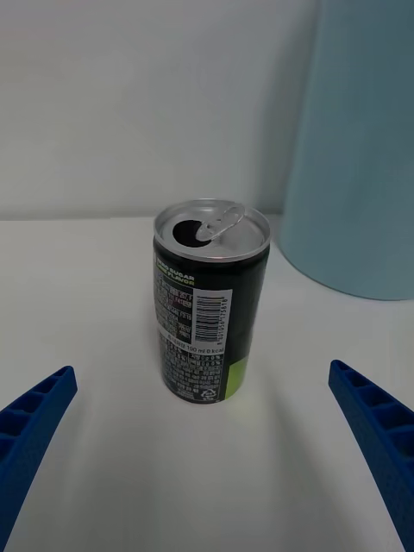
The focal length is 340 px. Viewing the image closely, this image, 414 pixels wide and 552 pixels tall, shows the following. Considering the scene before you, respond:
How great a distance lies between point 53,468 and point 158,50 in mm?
310

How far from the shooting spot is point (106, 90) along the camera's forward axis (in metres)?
0.297

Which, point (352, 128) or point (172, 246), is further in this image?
point (352, 128)

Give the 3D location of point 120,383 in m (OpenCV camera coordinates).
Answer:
(-0.051, 0.063, 0.203)

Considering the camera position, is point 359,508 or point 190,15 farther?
point 190,15

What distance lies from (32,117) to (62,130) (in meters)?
0.026

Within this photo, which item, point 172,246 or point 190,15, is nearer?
point 172,246

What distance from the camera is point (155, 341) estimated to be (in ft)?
0.760

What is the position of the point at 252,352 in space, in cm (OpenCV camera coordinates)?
(3.1, 5.0, 22.8)

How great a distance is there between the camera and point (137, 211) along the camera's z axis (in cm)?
36.9

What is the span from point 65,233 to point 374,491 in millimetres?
319

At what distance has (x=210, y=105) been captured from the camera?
1.029 ft

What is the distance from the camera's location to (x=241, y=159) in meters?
0.348

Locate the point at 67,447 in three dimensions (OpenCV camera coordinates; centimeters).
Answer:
(-7.0, 8.6, 17.0)

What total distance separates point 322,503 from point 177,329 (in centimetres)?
10.3

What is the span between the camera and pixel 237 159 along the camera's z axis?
13.68 inches

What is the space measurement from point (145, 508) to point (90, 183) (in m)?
0.294

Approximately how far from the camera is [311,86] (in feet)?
0.798

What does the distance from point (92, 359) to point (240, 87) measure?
26.4 centimetres

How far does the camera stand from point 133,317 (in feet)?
0.820

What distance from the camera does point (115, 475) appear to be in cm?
16.0

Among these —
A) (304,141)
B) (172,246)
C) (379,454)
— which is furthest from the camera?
(304,141)

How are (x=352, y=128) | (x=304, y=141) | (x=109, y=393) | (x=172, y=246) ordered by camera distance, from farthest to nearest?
(x=304, y=141)
(x=352, y=128)
(x=109, y=393)
(x=172, y=246)
